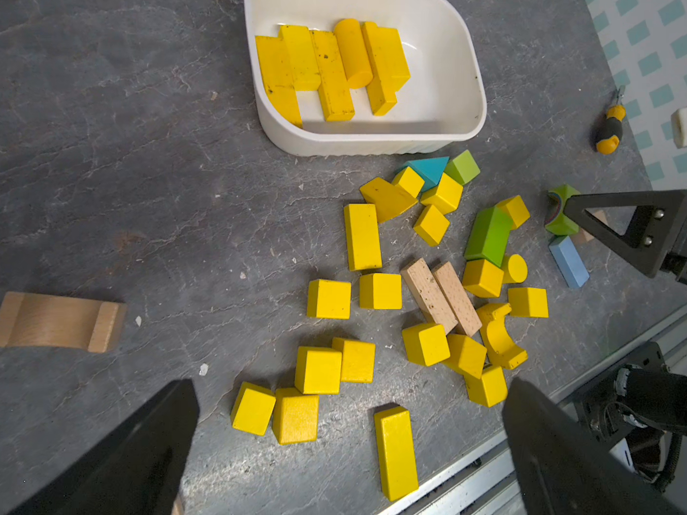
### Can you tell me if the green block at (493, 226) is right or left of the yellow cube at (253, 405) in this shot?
Right

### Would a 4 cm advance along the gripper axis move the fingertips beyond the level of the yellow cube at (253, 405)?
No

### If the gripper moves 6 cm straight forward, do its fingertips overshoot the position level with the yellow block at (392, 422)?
No

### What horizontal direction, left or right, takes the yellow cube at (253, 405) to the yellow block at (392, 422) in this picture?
Right

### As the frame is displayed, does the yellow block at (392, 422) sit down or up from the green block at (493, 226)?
Down

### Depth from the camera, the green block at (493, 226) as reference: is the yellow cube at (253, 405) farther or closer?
Closer

